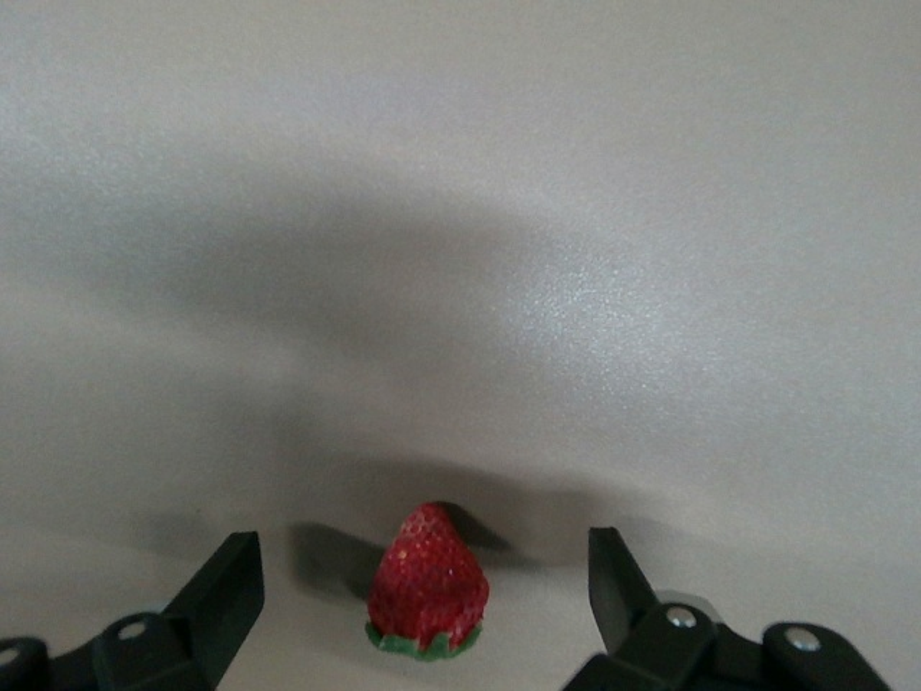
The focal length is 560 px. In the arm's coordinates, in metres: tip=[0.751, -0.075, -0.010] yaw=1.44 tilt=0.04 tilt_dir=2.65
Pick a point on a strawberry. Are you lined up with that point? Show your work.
Strawberry: at (429, 589)
Spot straight below the gripper: (427, 550)
Error right in the picture ≈ 0.002 m
Error up in the picture ≈ 0.001 m
Picture right, in the arm's axes = (cos(yaw), sin(yaw)) = (cos(1.44), sin(1.44)) = (0.130, 0.991)
Picture up, in the arm's axes = (-sin(yaw), cos(yaw)) = (-0.991, 0.130)
Move = error right × picture right + error up × picture up = 0.002 × (0.130, 0.991) + 0.001 × (-0.991, 0.130) = (-0.001, 0.002) m
New position = tip + move = (0.751, -0.075) + (-0.001, 0.002) = (0.750, -0.073) m
Distance to move = √((-0.001)² + 0.002²) = 0.002 m
Lined up (within 0.02 m)? 0.002 < 0.02, so yes
